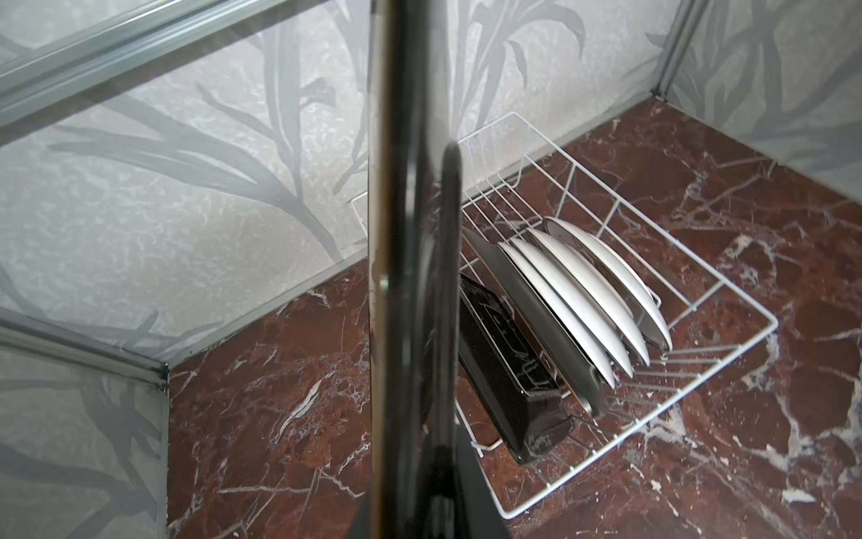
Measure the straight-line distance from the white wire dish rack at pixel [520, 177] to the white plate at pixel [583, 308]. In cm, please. 40.0
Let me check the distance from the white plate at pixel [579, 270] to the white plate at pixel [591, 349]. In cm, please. 7.0
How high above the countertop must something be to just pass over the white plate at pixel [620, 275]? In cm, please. 18.5
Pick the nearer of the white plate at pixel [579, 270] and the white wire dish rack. white plate
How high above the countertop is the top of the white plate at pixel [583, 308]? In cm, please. 18.4
